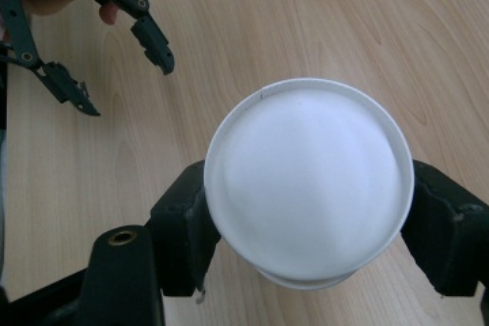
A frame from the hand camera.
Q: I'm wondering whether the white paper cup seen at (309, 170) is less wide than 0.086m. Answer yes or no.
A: yes
